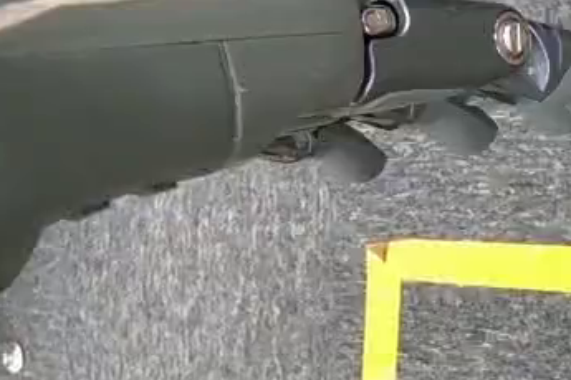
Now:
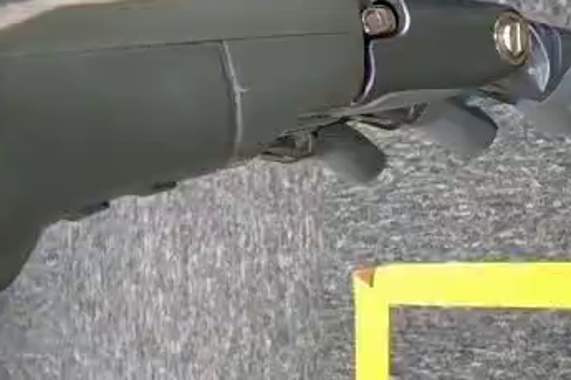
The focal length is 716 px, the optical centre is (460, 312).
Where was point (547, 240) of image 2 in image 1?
[566, 223]
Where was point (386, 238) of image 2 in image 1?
[401, 213]
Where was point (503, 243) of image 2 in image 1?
[522, 224]
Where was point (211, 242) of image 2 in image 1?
[222, 206]
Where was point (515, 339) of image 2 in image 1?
[528, 322]
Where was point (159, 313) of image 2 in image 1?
[167, 275]
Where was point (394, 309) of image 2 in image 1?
[406, 285]
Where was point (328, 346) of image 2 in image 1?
[337, 318]
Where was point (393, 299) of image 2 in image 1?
[405, 275]
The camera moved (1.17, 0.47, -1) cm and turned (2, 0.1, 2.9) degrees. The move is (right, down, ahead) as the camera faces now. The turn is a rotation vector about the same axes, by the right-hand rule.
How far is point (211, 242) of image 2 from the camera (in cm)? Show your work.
Same point in image 1: (222, 206)
Lens distortion: small
With the camera's turn undone = (222, 206) rotated by (-2, -0.1, -2.9) degrees = (217, 243)
Disparity in x = 217 - 211 = 6 px, too small to triangulate
Depth by eye ≈ 92.5 cm
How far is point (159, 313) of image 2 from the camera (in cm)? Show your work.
Same point in image 1: (167, 275)
Lens distortion: small
With the camera's turn undone = (167, 275) rotated by (-2, -0.1, -2.9) degrees = (165, 315)
Disparity in x = 165 - 159 = 6 px, too small to triangulate
Depth by eye ≈ 98.2 cm
